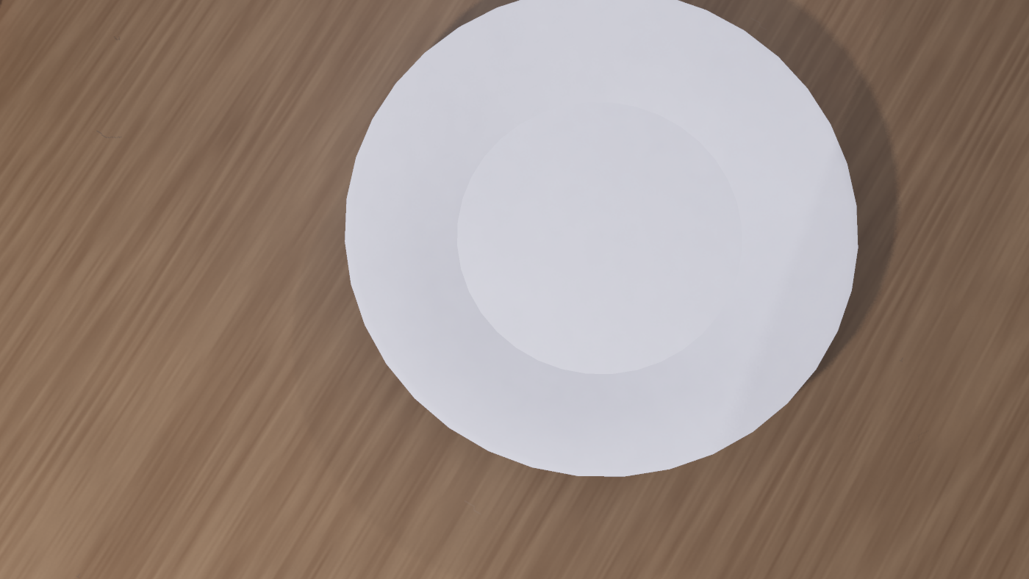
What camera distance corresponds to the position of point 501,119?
0.698 meters

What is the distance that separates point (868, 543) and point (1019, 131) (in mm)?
168

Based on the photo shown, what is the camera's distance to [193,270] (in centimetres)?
68.9

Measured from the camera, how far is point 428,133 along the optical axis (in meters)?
0.690

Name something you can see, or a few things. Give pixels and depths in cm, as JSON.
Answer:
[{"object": "plate", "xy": [601, 234], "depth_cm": 68.8}]

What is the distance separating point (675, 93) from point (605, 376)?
11.1 centimetres

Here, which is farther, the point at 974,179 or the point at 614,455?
the point at 974,179

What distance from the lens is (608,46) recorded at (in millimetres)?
700

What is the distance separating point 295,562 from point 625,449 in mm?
123

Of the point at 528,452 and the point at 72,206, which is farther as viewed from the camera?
the point at 72,206

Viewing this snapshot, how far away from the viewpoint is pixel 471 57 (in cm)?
69.5

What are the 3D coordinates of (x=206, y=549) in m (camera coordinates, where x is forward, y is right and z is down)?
(0.661, -0.109, 0.092)

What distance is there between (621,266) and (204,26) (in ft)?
0.608

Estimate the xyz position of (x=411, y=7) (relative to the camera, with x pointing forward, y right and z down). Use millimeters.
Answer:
(717, -40, -108)

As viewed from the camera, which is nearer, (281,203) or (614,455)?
(614,455)

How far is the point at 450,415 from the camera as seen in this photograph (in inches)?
25.80

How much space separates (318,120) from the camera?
0.705 m

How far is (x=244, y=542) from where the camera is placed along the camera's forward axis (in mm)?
662
